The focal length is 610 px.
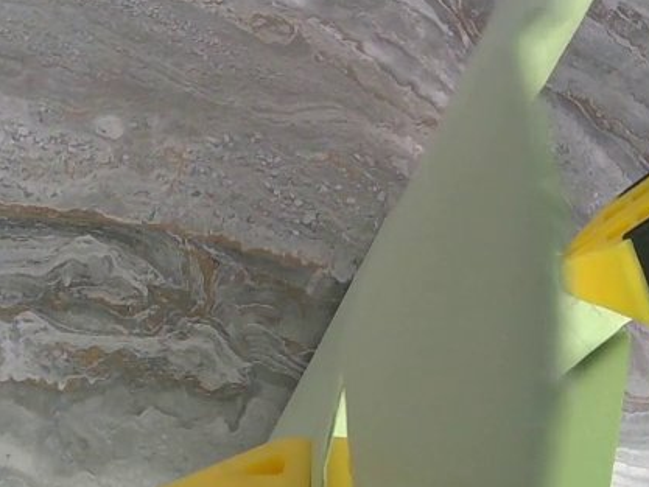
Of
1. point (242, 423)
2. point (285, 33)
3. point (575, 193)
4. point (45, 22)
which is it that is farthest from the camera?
point (575, 193)

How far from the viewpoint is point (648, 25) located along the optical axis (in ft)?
1.40

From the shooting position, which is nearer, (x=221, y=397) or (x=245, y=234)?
(x=221, y=397)

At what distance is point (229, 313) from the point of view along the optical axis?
21.5 cm

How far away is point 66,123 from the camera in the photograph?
214 mm

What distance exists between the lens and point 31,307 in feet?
0.61

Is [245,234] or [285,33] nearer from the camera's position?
[245,234]

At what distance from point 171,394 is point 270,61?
148 millimetres

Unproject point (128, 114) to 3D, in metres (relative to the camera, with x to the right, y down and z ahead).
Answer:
(-0.074, -0.048, 0.227)

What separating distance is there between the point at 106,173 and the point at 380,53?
0.15m

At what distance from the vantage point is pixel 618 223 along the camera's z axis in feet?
0.75

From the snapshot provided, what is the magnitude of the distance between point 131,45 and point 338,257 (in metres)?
0.12

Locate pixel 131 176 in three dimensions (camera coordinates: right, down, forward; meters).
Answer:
(-0.070, -0.024, 0.218)

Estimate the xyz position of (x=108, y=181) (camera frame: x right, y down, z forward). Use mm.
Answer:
(-77, -22, 214)

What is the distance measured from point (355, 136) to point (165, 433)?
0.15 metres

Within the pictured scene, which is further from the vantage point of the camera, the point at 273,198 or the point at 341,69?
the point at 341,69

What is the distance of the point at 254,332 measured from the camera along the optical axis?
217mm

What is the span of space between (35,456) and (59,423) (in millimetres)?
11

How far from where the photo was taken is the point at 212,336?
0.21 m

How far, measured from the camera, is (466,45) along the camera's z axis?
0.33 metres

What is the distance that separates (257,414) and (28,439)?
2.81 inches

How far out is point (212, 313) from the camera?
212mm

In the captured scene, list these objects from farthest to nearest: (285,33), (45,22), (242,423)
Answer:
1. (285,33)
2. (45,22)
3. (242,423)
